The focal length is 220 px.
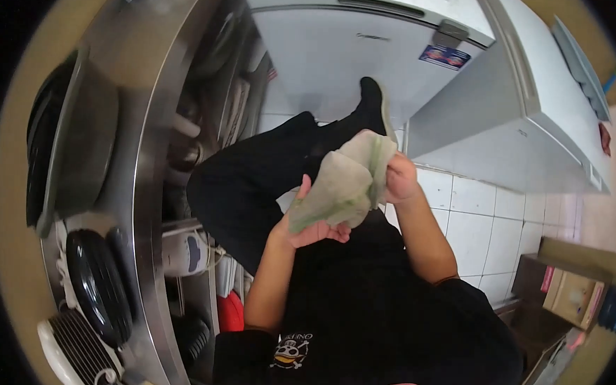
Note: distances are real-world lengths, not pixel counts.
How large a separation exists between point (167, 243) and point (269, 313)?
31.9cm

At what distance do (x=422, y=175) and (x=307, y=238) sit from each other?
852 millimetres

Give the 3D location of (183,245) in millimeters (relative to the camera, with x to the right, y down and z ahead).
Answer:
(-346, 144, 513)

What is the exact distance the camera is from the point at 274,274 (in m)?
0.379

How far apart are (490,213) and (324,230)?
1222 mm

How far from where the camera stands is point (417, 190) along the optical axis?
0.976ft

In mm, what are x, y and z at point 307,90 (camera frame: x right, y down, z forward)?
(-7, -490, 959)

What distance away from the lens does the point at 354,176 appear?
0.242m

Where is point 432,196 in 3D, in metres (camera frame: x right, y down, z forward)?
(0.668, 0.017, 1.018)

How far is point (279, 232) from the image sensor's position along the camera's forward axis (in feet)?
1.259

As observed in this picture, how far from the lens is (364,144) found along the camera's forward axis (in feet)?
0.832

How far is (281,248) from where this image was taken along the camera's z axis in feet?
1.257

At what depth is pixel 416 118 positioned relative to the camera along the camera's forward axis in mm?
897

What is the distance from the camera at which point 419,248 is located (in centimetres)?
32.1

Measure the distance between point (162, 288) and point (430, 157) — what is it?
118.3cm

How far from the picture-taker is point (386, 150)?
0.254 m

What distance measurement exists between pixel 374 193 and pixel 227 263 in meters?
0.732

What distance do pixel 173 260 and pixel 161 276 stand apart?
0.131 m
